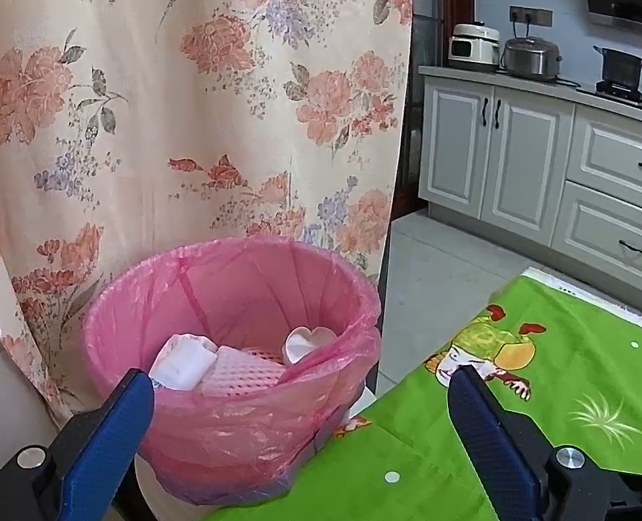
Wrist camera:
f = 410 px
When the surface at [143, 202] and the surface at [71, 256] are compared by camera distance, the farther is the surface at [143, 202].
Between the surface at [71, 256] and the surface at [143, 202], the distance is 0.117 m.
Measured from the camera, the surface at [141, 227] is 0.460 m away.
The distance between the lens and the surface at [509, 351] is 0.370 m.
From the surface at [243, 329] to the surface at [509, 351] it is 0.293 m.
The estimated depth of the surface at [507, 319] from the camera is 0.414 m.
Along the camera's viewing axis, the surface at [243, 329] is 0.466 m out.
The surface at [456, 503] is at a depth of 0.236 m.
